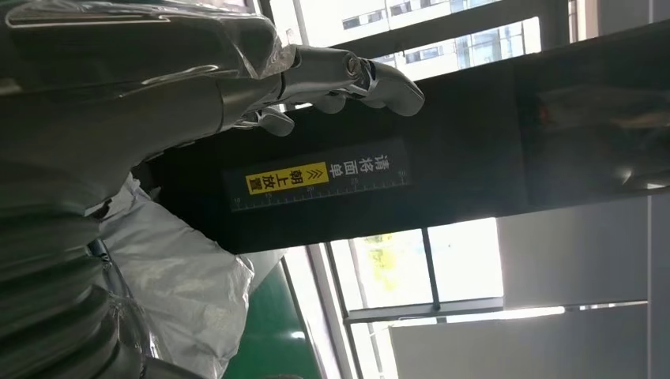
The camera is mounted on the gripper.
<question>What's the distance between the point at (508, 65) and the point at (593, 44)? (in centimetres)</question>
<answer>approx. 7.1 centimeters</answer>
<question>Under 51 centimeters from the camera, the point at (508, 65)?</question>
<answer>yes</answer>
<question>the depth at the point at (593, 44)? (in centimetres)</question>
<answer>approx. 29.9 centimeters</answer>
